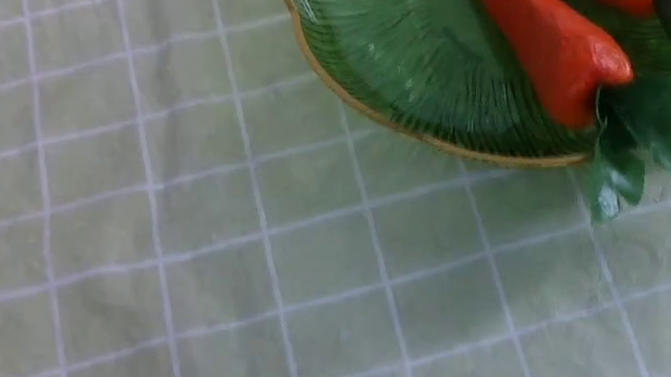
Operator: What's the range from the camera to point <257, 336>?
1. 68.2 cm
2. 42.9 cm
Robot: 2
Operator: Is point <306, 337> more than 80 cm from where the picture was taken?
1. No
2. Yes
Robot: 1
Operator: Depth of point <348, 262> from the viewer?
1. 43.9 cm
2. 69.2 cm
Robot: 1
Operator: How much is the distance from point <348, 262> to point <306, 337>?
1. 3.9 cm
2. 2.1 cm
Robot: 1
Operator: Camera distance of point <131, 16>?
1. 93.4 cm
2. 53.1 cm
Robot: 2
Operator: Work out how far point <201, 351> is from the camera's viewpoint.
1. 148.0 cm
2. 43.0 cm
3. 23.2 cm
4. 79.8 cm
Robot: 2
